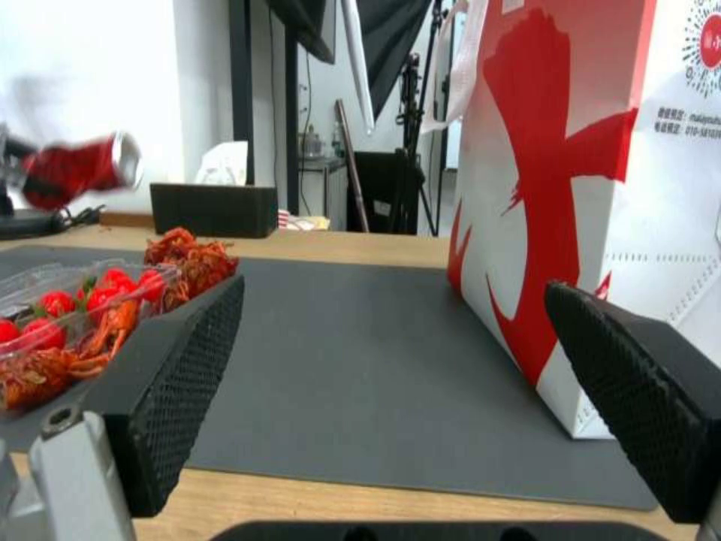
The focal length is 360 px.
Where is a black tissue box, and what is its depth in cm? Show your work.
Pixel: (211, 211)
Opposite edges: (152, 208), (277, 213)
Apparent size = sqrt((277 - 152)^2 + (213 - 208)^2) = 125 px
Physical size ≈ 24.4 cm
Depth = focal length * physical size / apparent size = 360 * 24.4 / 125 = 70.3 cm
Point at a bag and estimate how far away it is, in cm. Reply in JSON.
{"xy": [589, 188], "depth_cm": 22.2}
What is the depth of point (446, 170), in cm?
266.0
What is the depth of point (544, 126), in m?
0.257
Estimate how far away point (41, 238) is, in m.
0.656
